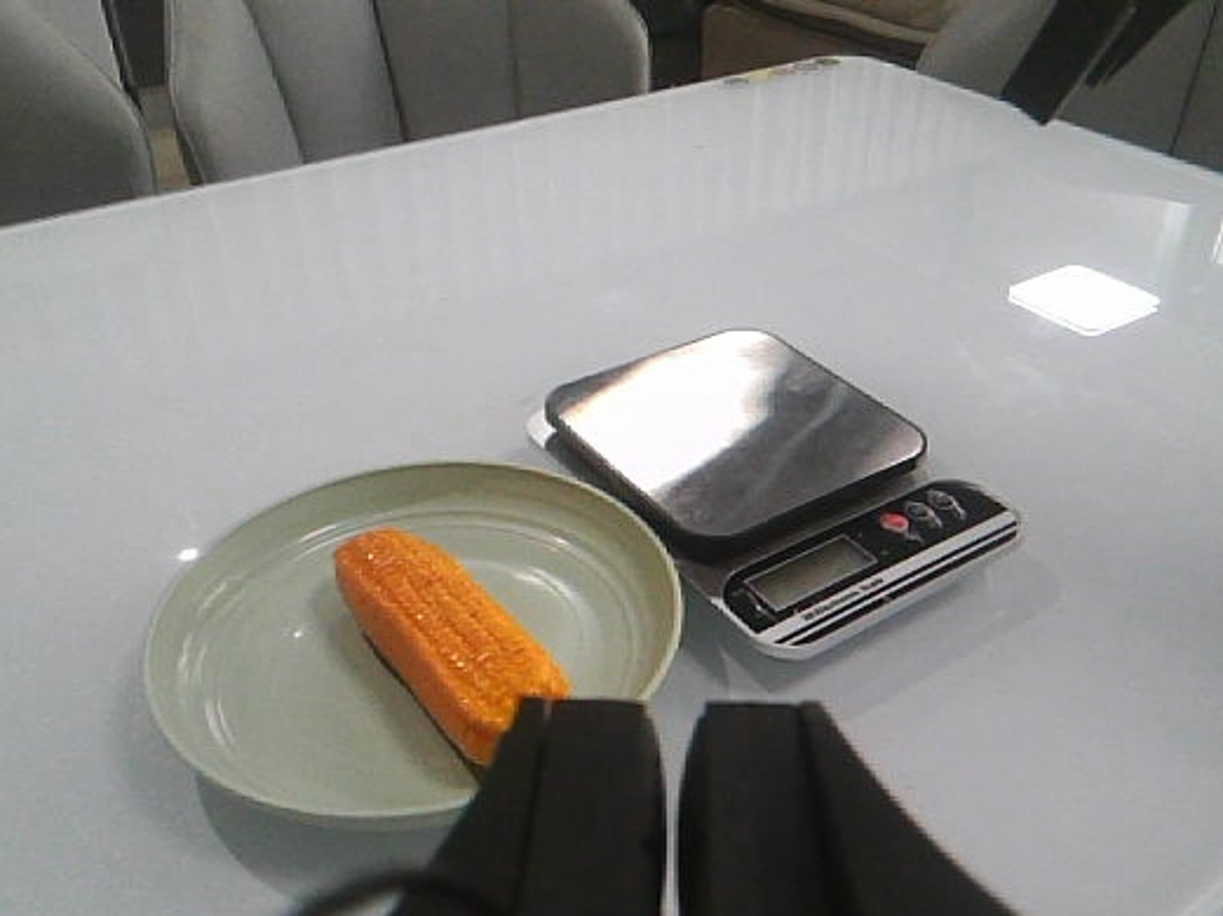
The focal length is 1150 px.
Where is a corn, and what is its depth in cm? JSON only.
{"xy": [468, 658], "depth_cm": 39.1}
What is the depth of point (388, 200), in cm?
83.7
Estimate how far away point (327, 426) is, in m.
0.591
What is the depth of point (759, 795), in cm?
9.8
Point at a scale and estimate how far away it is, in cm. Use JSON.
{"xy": [785, 492], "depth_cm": 48.3}
